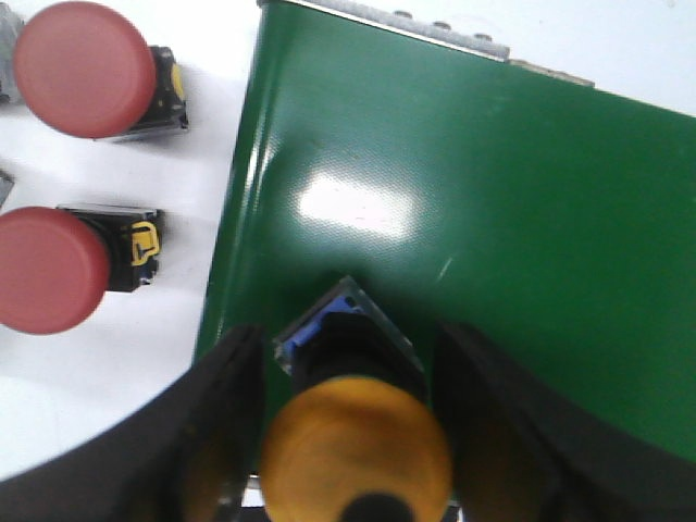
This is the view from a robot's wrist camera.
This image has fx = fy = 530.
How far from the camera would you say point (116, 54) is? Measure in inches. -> I'd estimate 6.1 inches.
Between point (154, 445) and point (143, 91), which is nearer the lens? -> Point (154, 445) is closest.
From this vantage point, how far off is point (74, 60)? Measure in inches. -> It's roughly 6.0 inches from the lens.
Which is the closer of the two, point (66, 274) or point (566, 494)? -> Point (566, 494), by the look of it.
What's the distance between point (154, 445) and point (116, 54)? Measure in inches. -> ~4.8 inches
